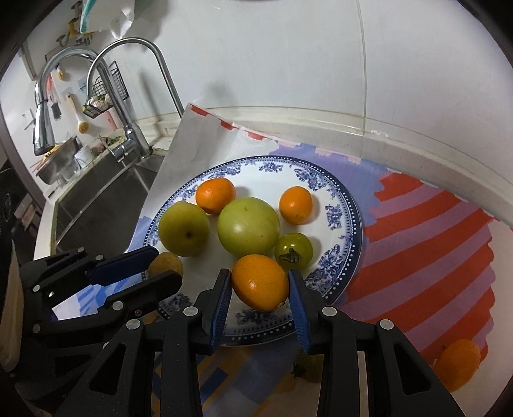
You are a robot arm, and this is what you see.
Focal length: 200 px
Which side of the faucet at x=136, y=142 would you tap to send it toward the middle of the picture, left or right?
left
To stop the smaller orange at x=296, y=204 from being pushed sideways into the faucet, which side of the smaller orange at x=296, y=204 should a stopper go on, left or right, as the camera sees it?
left
Is `depth(the faucet) - depth(the smaller orange at x=296, y=204)` negative or positive?
positive
Subtracting the camera distance of the smaller orange at x=296, y=204 from that of the faucet, is the result positive or negative?
positive
